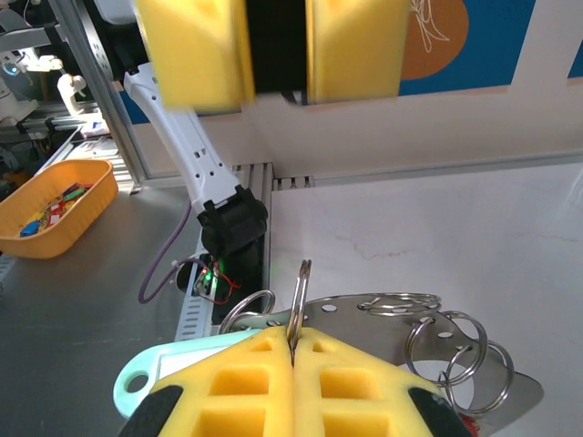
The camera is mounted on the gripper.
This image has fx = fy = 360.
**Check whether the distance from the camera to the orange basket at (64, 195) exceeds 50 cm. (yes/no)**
Yes

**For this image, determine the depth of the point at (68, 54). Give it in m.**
Maybe 1.014 m.

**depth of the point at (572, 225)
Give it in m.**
0.577 m, roughly.

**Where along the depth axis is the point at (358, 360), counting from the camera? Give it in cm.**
Roughly 7.3 cm from the viewpoint.

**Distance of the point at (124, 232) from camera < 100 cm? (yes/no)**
Yes

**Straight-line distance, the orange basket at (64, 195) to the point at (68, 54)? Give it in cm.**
Looks like 51.4 cm.

